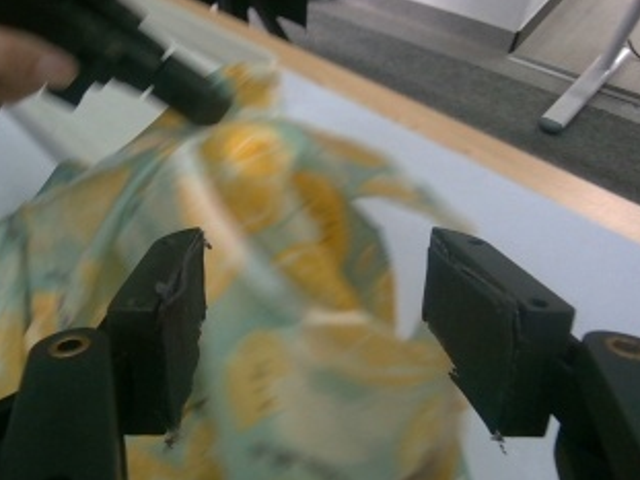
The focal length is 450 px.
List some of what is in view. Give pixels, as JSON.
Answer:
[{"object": "blurred bag", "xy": [295, 330]}]

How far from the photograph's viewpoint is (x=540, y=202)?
37.3 centimetres

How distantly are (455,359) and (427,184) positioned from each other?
309 mm

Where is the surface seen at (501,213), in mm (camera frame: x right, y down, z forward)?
(141, -21, 367)

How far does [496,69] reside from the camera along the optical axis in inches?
61.63

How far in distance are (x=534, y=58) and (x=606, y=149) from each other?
1.493 feet

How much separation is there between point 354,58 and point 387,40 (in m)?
0.165

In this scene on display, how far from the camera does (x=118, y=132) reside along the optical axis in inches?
16.42

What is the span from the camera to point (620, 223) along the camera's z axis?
15.22 inches

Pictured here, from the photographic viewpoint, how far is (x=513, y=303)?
7.3 cm

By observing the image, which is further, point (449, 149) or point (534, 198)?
point (449, 149)

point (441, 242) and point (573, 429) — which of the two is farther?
point (441, 242)

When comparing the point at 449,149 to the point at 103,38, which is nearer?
the point at 103,38

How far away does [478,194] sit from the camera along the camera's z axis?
0.378 meters

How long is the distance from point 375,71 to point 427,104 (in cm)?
23.5

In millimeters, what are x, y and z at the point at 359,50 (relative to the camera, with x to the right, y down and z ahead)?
(138, -686, 1633)

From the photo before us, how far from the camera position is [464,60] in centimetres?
159.1

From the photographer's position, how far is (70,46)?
0.656 feet
